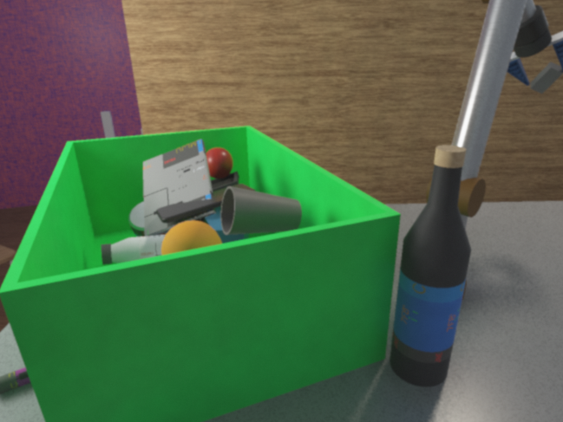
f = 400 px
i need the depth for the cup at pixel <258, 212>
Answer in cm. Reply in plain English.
Maybe 54 centimeters.
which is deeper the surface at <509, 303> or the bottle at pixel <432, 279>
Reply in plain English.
That would be the surface at <509, 303>.
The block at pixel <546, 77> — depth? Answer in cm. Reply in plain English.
Its depth is about 76 centimeters.
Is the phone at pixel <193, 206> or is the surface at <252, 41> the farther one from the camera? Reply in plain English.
The surface at <252, 41>, I'd say.
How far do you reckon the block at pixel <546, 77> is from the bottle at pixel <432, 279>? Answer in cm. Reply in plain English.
Around 58 centimeters.
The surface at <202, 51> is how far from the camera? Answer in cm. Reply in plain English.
I'd estimate 121 centimeters.
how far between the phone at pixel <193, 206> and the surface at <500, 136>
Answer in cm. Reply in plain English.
Around 113 centimeters, point to point.
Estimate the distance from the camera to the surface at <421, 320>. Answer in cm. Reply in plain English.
It's about 47 centimeters away.
